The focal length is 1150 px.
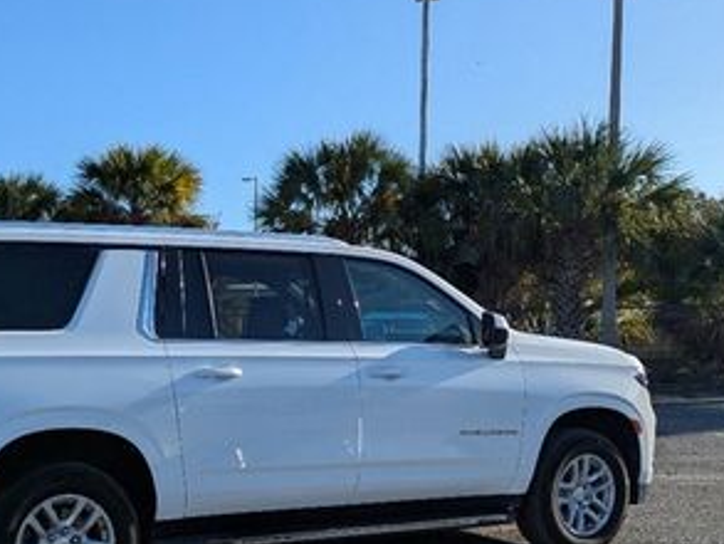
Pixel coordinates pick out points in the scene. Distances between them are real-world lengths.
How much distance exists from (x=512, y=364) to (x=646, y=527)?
1999 millimetres

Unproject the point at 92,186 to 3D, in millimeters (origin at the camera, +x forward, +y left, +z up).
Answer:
(25838, 6075, 1948)

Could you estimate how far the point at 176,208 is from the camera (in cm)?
2592

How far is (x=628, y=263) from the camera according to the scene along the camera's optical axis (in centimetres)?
2412

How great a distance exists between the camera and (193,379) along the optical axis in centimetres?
566

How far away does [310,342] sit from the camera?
6204 mm

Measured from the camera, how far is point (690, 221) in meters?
23.3

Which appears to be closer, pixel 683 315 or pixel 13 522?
pixel 13 522

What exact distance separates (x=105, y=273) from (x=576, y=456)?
3.16 m

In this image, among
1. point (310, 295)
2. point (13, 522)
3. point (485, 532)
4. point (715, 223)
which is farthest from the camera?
point (715, 223)

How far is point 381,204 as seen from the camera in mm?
25604

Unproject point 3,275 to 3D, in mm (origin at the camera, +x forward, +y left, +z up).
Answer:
(5360, 1703, -8)

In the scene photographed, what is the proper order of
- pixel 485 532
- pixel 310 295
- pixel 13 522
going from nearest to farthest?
pixel 13 522
pixel 310 295
pixel 485 532

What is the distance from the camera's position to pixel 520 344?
7.08 meters

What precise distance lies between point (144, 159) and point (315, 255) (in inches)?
788

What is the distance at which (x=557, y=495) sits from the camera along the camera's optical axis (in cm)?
705

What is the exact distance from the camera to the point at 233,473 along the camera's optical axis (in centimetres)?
574

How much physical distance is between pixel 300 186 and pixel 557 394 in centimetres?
1919

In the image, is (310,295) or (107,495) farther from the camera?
(310,295)

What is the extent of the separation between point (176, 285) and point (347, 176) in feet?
65.2

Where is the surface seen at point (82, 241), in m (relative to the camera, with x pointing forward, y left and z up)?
(5.66, 1.39, 0.16)

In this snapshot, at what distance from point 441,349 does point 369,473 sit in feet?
2.87
